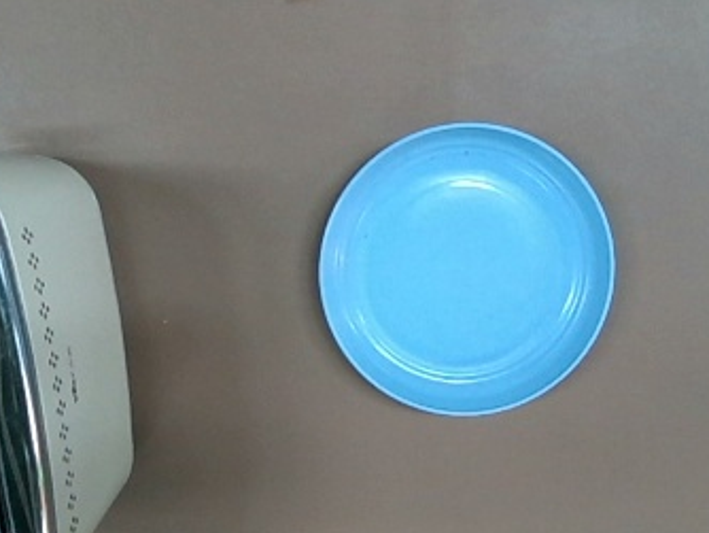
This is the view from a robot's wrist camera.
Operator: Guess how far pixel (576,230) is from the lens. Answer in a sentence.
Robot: Relative to the camera, pixel (576,230) sits at a depth of 561 millimeters.
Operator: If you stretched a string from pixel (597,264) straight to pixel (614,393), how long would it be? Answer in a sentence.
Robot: Pixel (614,393) lies at a distance from pixel (597,264) of about 100 millimeters.
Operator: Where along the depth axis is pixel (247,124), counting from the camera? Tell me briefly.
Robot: Looking through the camera, pixel (247,124) is about 560 millimeters away.
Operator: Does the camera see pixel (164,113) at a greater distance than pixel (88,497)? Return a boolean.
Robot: True
